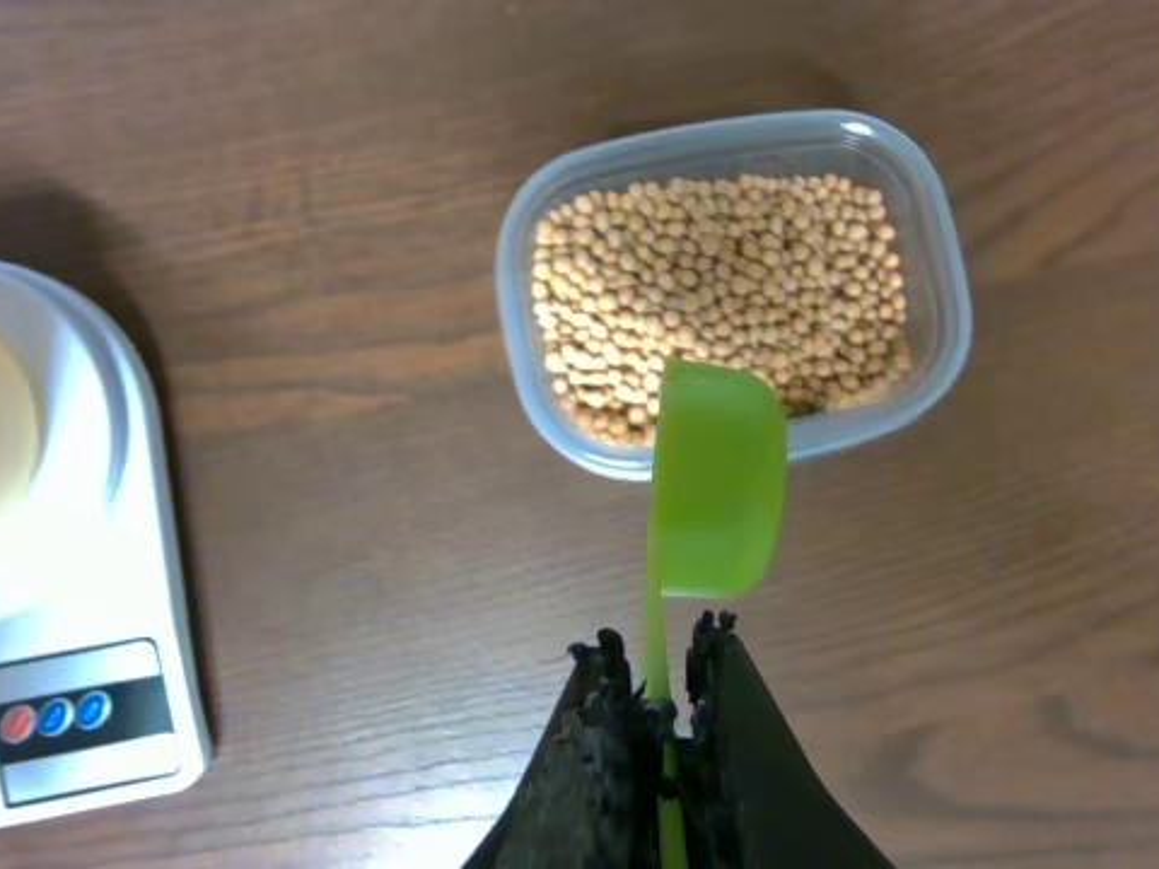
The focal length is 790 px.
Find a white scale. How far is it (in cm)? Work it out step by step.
Pixel: (37, 703)
Edges: (42, 276), (42, 819)
Size in pixels = 819 - 276 = 543 px
True size ≈ 21.0 cm
Depth = focal length × true size / size in pixels = 790 × 21.0 / 543 = 30.6 cm
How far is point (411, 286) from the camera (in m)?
0.339
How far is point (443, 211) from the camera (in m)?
0.343
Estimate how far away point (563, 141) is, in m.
0.349
